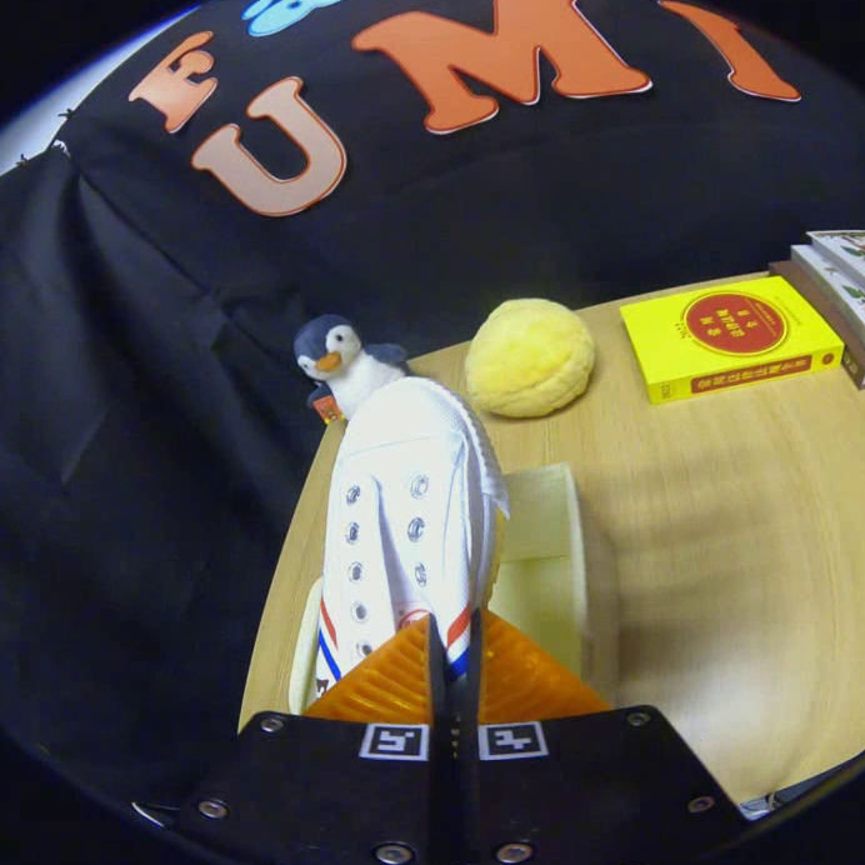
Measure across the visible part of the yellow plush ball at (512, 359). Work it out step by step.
Actual span: about 16.0 cm
Opposite edges: (464, 359), (595, 359)
Span in pixels = 595 - 464 = 131 px
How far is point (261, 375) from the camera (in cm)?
94.7
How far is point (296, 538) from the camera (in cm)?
59.2
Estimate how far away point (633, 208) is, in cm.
51.6
